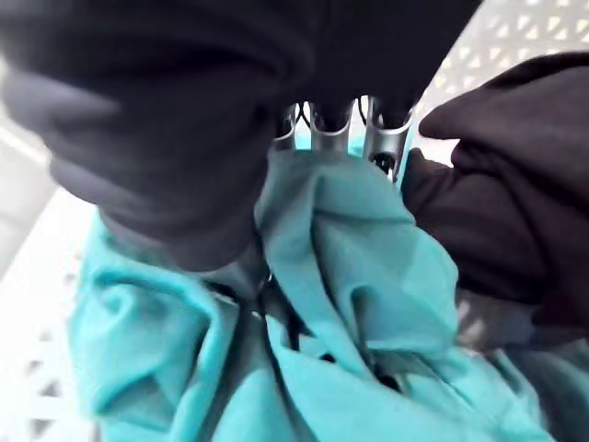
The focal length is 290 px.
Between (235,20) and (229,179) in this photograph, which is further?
(229,179)

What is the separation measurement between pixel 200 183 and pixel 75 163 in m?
0.026

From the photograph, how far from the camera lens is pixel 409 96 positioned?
8.2 centimetres

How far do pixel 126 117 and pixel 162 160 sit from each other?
0.011 metres

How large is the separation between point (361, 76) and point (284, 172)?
3.6 cm

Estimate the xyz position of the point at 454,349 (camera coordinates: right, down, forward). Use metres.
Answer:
(0.054, 0.036, 0.091)

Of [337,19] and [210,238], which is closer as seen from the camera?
[337,19]

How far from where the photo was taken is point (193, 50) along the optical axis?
0.048m

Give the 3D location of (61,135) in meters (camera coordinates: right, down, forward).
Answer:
(-0.042, -0.019, 0.056)

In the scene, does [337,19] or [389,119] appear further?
[389,119]

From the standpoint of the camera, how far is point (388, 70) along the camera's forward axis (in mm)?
71

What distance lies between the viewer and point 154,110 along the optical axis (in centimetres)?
5.2

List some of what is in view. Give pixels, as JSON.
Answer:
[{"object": "teal cloth", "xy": [349, 275]}, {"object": "black clothes", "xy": [515, 203]}]

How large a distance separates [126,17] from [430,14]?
0.057m

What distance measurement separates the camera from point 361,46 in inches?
2.50

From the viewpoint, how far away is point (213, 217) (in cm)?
7.9

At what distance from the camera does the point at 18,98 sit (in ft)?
0.171

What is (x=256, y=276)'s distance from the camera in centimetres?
9.2
